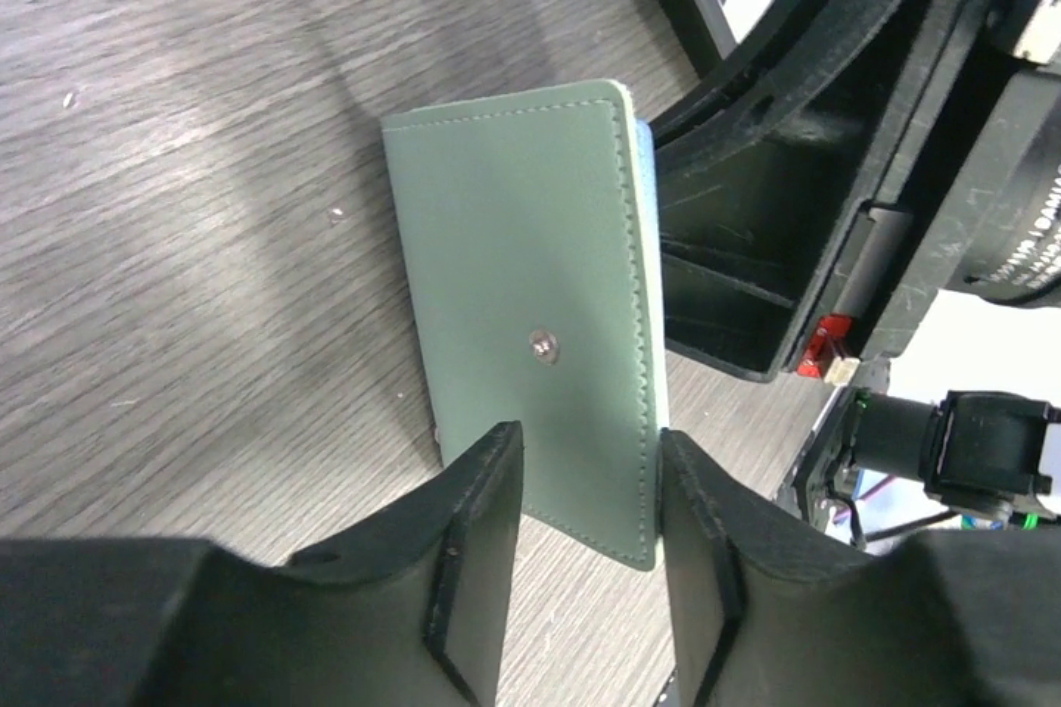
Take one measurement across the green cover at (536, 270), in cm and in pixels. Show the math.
Actual size: about 10.3 cm
Edge pixels: (508, 96), (581, 540)
Size in the image = sqrt((581 - 508)^2 + (540 - 96)^2) = 450 px
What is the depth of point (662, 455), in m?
0.129
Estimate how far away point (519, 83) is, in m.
0.195
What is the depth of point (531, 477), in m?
0.164
